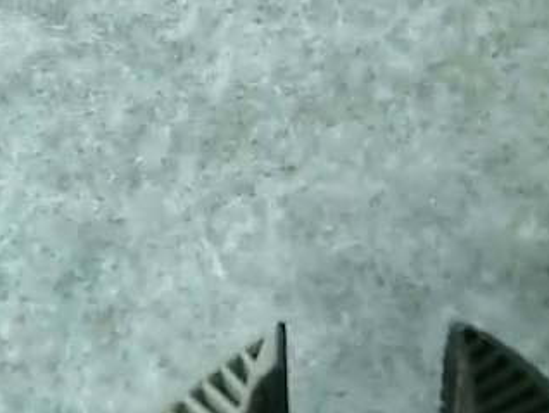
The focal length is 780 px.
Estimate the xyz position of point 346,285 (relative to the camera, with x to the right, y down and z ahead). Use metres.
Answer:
(0.014, 0.015, 0.149)

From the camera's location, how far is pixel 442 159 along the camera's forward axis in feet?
0.494

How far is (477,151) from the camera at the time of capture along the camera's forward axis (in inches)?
5.88

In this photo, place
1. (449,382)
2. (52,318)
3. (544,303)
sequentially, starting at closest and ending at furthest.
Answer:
1. (449,382)
2. (544,303)
3. (52,318)

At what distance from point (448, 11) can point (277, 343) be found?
0.081 metres

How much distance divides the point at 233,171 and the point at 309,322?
3.4 cm

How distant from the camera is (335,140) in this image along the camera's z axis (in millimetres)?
156

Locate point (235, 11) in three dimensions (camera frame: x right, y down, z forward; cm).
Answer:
(-0.8, -4.1, 16.7)

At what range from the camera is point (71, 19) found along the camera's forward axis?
0.175 m

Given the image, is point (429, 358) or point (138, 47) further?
point (138, 47)

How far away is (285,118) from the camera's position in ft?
0.524

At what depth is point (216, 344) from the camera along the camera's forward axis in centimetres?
15.3

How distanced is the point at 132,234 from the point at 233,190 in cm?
2.2

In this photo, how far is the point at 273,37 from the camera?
16.4cm

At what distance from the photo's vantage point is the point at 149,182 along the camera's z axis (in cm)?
16.3

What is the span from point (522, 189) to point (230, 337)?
2.49 inches

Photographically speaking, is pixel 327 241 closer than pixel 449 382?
No

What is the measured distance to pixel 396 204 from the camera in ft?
0.494

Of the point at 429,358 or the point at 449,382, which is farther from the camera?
the point at 429,358

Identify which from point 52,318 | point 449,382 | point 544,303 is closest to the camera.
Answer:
point 449,382

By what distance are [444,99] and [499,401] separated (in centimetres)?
7.0

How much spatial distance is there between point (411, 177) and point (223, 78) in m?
0.045

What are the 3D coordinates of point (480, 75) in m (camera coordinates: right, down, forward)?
(0.041, -0.026, 0.153)
